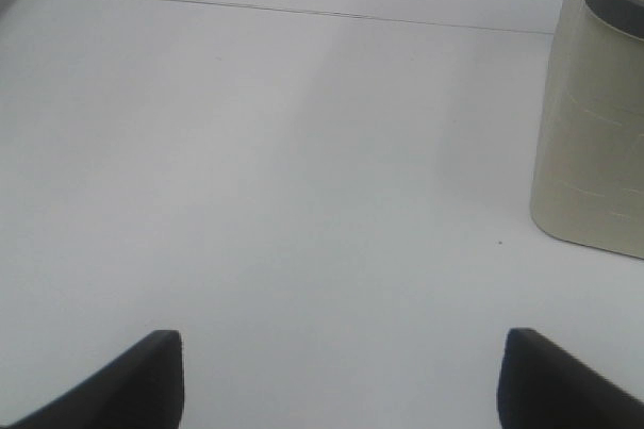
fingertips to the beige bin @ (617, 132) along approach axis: 0.261m
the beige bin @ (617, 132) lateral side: Right
